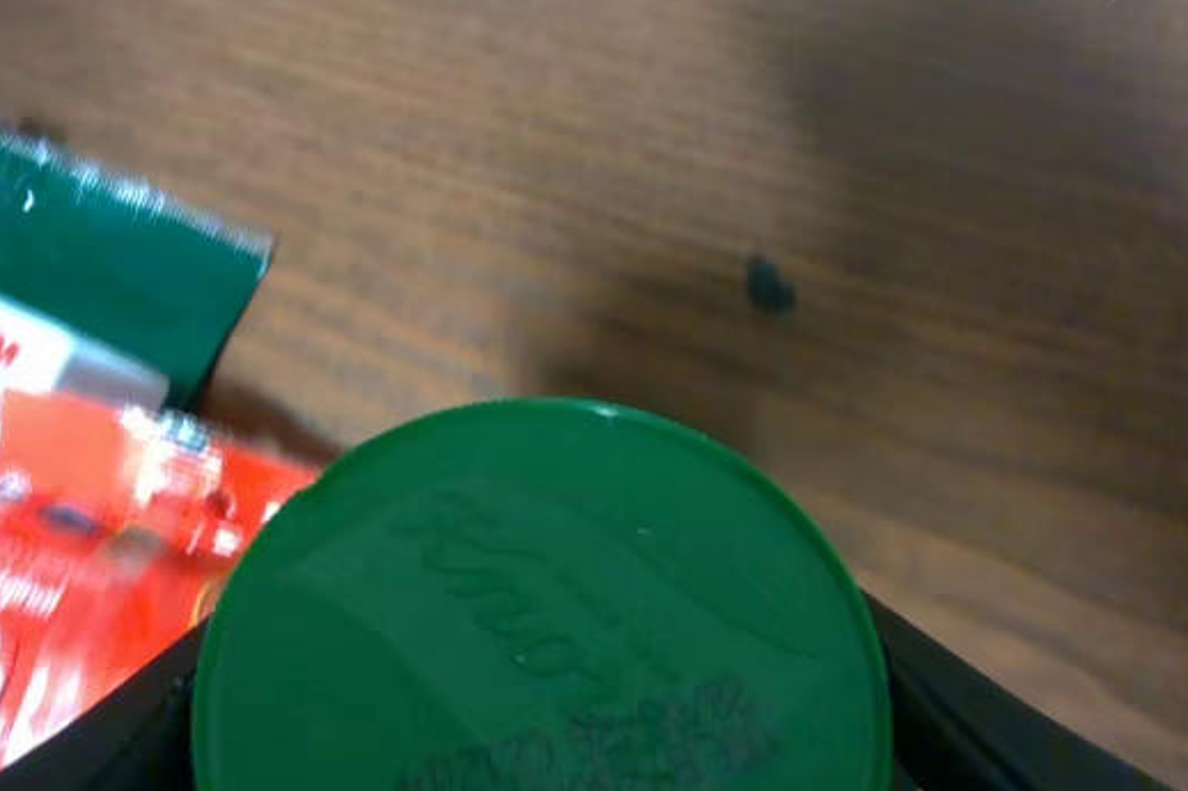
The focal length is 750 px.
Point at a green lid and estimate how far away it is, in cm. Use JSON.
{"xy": [544, 611], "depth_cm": 6.4}
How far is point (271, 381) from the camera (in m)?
0.19
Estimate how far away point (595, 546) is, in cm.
6.6
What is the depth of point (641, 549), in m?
0.07
